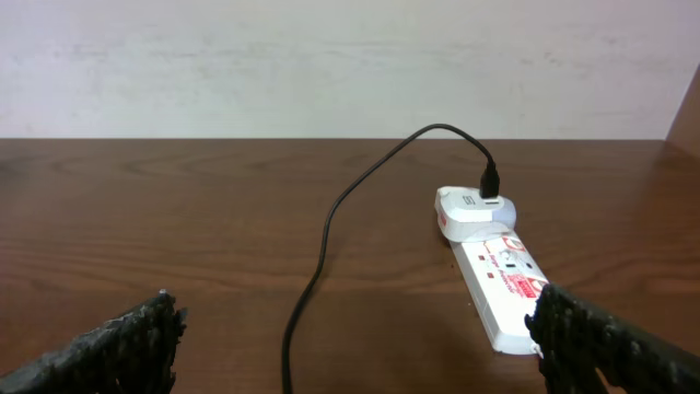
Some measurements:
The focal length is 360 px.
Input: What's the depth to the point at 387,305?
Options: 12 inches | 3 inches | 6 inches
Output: 12 inches
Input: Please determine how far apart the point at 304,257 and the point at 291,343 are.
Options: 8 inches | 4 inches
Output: 4 inches
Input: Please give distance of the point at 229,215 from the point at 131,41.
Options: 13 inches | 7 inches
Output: 13 inches
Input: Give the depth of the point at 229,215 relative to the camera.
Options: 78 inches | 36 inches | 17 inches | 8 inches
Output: 17 inches
